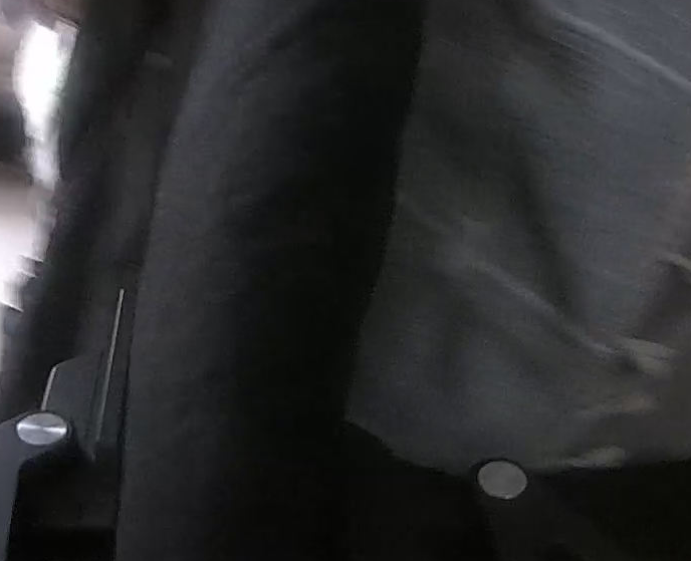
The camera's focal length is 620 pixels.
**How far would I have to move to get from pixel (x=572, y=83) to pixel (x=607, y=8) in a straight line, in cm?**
2.2 cm

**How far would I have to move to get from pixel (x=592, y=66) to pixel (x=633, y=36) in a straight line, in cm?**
1.5 cm

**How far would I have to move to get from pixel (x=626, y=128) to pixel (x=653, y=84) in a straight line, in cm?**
1.3 cm

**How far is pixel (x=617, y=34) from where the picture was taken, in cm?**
13.6 cm

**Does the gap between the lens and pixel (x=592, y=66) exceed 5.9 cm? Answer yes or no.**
yes

